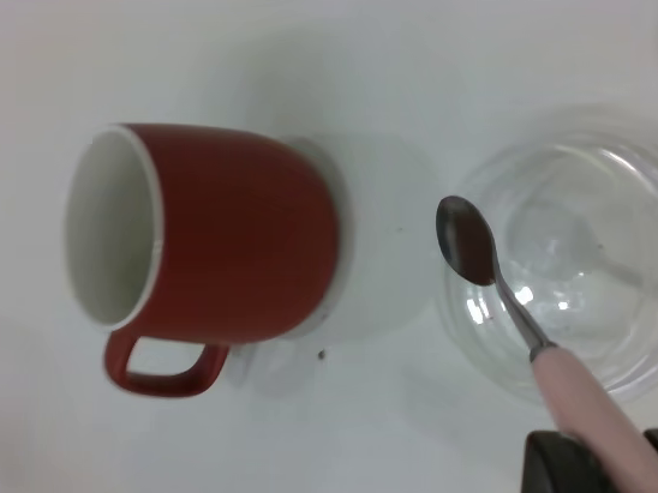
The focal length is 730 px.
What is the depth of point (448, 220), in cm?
21.9
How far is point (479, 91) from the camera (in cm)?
26.3
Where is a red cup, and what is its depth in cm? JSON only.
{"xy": [204, 230], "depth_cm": 26.2}
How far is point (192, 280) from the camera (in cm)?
26.4
